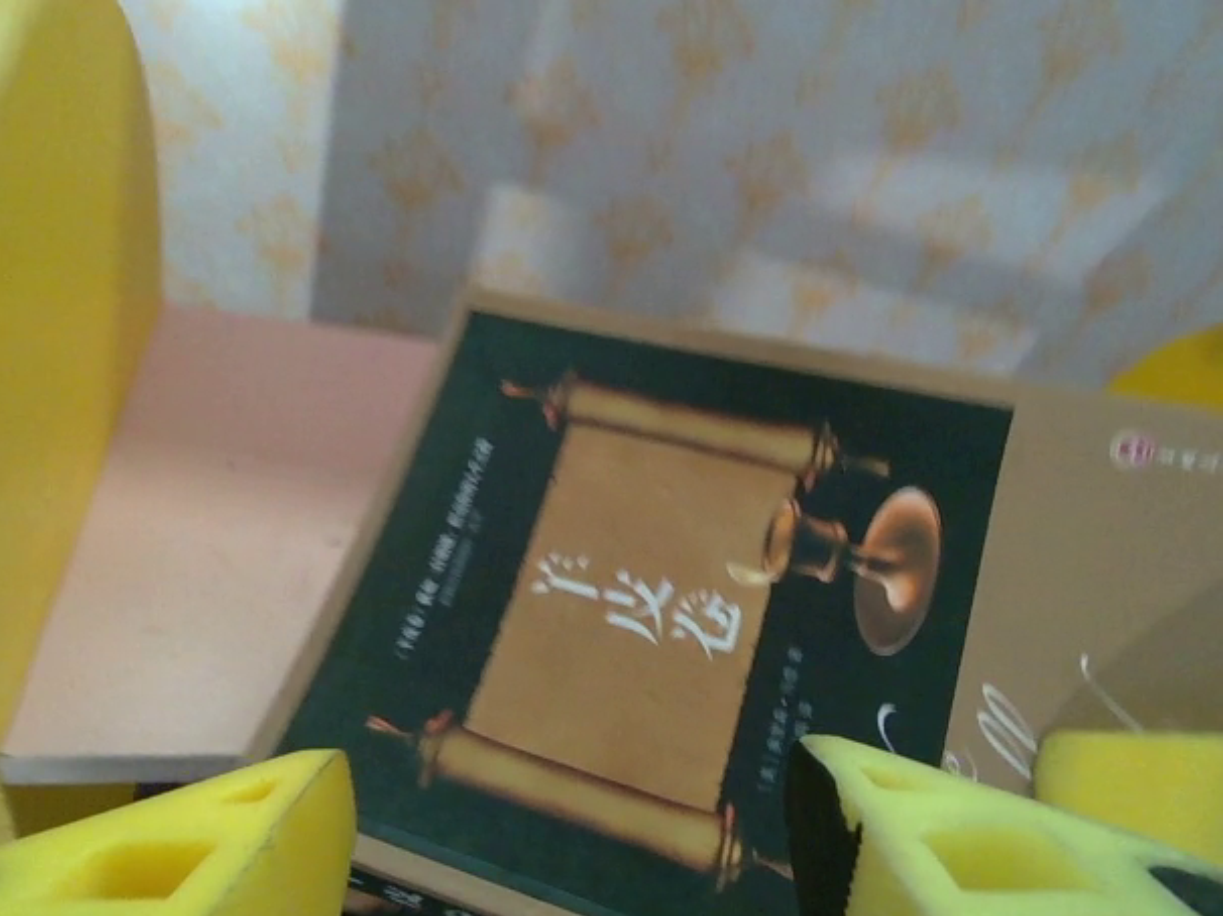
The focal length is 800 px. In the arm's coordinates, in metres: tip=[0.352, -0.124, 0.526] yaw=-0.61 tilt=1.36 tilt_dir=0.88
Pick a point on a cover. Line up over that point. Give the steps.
Cover: pixel (638, 586)
Spot straight below the gripper: below the picture
Offset right in the picture ≈ 0.032 m
Offset up in the picture ≈ 0.083 m
Picture right, in the arm's axes = (cos(yaw), sin(yaw)) = (cos(-0.61), sin(-0.61)) = (0.820, -0.573)
Picture up, in the arm's axes = (-sin(yaw), cos(yaw)) = (0.573, 0.820)
Move = offset right × picture right + offset up × picture up = 0.032 × (0.820, -0.573) + 0.083 × (0.573, 0.820) = (0.074, 0.050) m
New position = tip + move = (0.352, -0.124) + (0.074, 0.050) = (0.426, -0.074) m
Length of the move = √(0.074² + 0.050²) = 0.089 m
Already lined up (within 0.02 m)? 0.089 ≥ 0.02, so no
